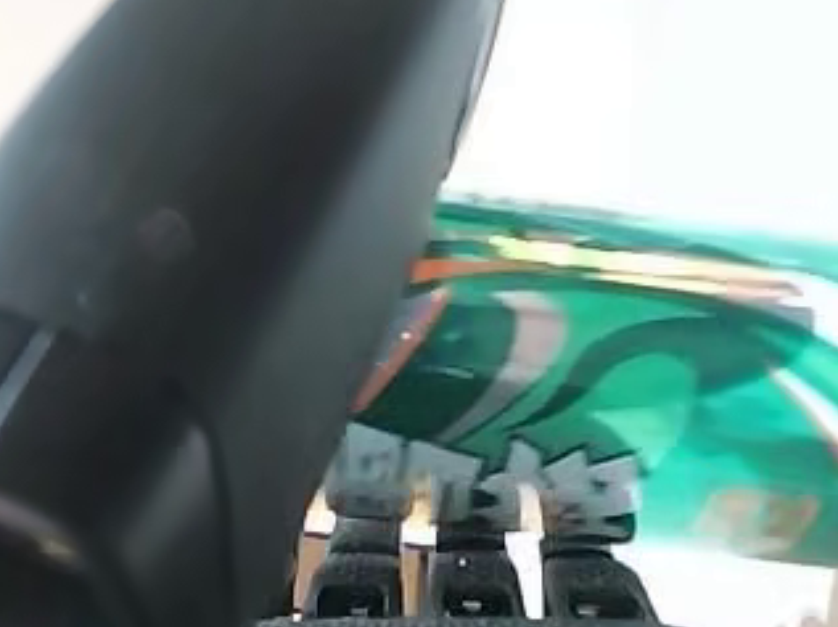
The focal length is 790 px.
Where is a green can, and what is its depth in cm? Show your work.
Location: (775, 398)
Endpoints: (676, 537), (713, 235)
Size in the image = √((713 - 676)² + (537 - 235)²) = 304 px
Real size ≈ 5.2 cm
Distance from the camera = focal length · real size / size in the image = 790 · 5.2 / 304 = 13.5 cm
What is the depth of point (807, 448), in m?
0.13
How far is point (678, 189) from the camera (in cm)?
32.5
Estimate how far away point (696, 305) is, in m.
0.13
